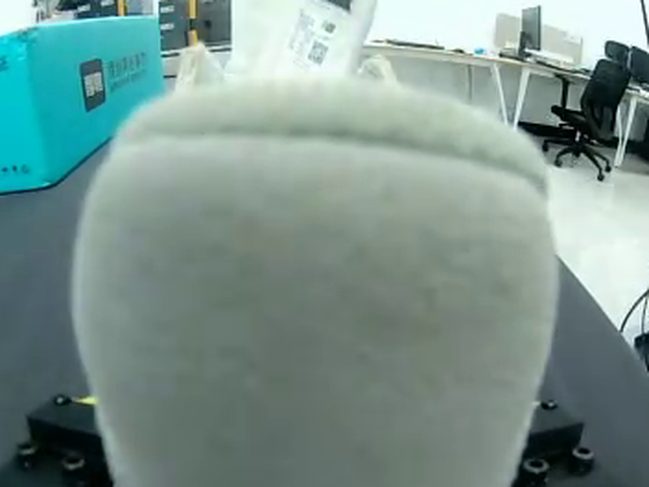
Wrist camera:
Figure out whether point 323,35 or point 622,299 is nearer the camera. point 323,35
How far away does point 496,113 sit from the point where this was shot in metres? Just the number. 3.09
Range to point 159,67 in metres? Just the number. 0.59
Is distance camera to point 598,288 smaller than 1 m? no
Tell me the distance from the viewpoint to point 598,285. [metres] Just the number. 1.40
